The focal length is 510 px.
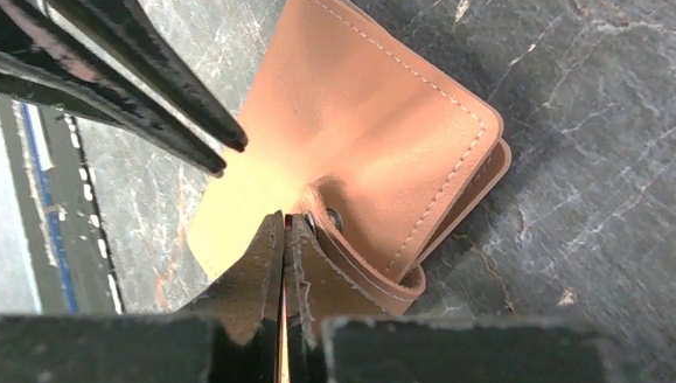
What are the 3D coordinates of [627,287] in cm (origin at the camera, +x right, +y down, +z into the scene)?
(6.0, 2.0, 11.2)

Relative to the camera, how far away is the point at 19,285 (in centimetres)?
36.7

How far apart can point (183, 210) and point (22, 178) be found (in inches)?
7.91

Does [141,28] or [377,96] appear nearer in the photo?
[141,28]

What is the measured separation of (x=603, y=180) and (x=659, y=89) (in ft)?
0.068

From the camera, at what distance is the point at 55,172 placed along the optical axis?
0.305m

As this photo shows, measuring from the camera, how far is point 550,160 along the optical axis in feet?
0.387

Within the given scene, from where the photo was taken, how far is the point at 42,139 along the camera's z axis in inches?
12.38

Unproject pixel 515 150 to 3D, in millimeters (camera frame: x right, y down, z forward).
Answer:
(41, -10, 123)

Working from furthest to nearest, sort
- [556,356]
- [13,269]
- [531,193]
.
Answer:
[13,269]
[531,193]
[556,356]

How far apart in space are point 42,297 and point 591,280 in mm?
344

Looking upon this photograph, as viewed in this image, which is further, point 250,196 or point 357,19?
point 250,196

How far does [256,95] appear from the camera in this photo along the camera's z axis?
156 millimetres

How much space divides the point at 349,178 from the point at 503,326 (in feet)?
0.331

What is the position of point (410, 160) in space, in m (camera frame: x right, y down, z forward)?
(0.017, -0.008, 0.122)

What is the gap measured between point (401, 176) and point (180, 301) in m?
0.144

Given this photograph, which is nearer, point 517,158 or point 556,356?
point 556,356

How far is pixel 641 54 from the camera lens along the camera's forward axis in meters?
0.105

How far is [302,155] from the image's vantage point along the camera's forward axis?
5.76 inches

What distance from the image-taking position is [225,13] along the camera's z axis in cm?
18.4

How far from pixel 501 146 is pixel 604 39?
0.030m

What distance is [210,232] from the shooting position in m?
0.179

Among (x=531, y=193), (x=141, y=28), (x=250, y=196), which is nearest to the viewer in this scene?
(x=141, y=28)
